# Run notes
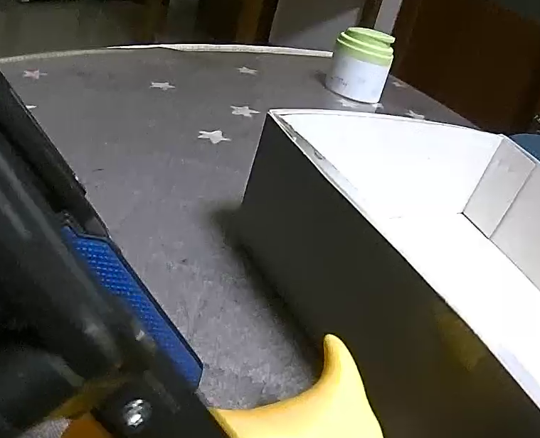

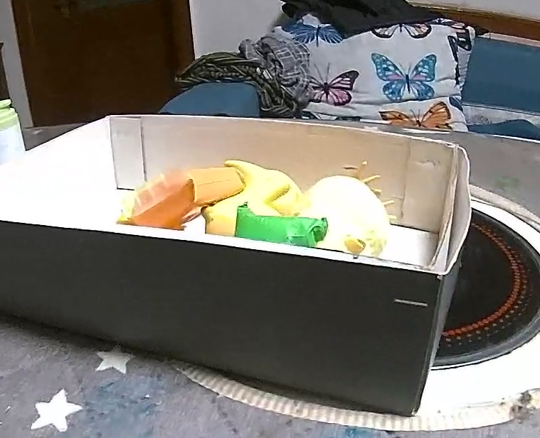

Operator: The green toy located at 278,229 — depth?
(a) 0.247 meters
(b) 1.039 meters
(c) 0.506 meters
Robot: a
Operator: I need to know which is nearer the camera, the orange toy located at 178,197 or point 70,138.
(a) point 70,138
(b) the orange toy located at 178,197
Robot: b
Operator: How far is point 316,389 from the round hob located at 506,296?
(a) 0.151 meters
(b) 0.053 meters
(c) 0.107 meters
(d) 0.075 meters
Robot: a
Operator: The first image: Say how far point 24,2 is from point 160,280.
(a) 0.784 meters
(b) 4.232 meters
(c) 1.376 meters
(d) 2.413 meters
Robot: b
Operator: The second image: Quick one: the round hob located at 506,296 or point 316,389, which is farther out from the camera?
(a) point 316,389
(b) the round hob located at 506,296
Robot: b
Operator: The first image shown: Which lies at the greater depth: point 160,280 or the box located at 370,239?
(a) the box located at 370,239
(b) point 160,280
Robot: b
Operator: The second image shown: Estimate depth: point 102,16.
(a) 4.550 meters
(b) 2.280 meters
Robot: b
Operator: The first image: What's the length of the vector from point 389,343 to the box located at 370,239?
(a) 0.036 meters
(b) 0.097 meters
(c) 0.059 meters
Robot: a
